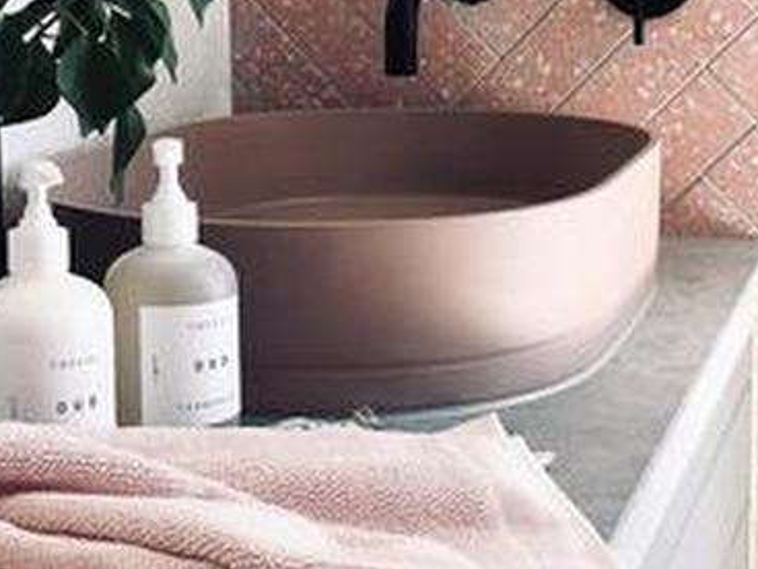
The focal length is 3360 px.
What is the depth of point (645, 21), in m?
3.195
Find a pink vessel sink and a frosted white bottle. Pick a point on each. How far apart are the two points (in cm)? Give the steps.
Pink vessel sink: at (406, 248), depth ≈ 247.5 cm
Frosted white bottle: at (176, 314), depth ≈ 234.1 cm
Difference across the image ≈ 17.5 cm
Depth difference = 247.5 − 234.1 = 13.4 cm
Straight-line distance = √(difference across the image² + depth difference²) = √(17.5² + 13.4²) = 22.0 cm
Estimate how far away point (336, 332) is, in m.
2.494
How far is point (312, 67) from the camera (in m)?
3.367
